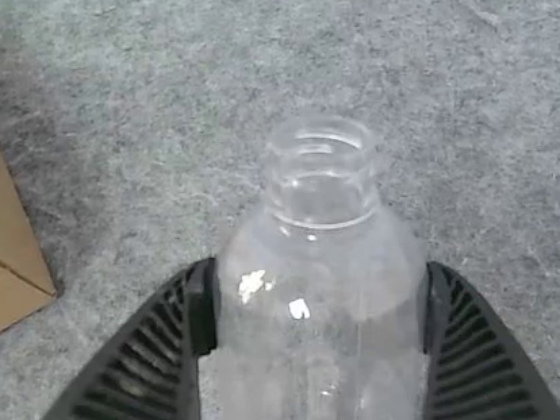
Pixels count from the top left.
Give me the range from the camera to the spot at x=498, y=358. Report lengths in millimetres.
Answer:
100 mm or so.
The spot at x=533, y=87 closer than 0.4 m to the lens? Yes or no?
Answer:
Yes.
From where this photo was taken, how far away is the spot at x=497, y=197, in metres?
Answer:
Roughly 0.246 m.
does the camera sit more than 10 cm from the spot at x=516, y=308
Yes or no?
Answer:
Yes.
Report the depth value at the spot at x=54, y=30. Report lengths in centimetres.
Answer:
Roughly 33.4 cm from the viewpoint.
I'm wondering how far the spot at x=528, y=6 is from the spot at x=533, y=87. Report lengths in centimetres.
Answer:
It comes to 5.0 cm.
